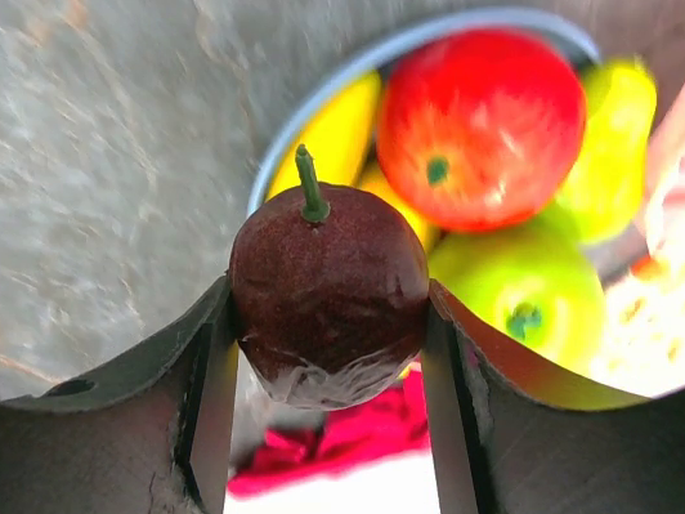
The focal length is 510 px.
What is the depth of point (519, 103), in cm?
16.3
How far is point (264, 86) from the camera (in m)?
0.215
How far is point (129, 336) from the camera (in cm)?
30.7
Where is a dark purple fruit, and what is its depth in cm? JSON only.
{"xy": [330, 293], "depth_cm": 11.2}
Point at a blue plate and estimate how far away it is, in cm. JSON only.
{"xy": [295, 121], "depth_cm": 19.7}
